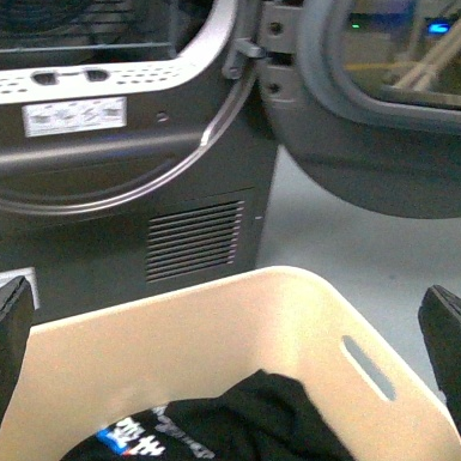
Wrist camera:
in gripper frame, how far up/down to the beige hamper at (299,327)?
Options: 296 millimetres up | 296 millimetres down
296 millimetres down

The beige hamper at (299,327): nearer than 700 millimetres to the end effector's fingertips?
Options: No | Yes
Yes

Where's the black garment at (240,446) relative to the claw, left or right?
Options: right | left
right

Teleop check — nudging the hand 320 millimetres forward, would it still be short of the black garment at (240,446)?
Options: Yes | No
No

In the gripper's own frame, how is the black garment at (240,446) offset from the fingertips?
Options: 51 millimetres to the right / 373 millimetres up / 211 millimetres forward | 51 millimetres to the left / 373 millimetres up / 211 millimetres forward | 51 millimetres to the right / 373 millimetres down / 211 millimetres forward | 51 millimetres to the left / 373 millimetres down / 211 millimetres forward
51 millimetres to the right / 373 millimetres down / 211 millimetres forward

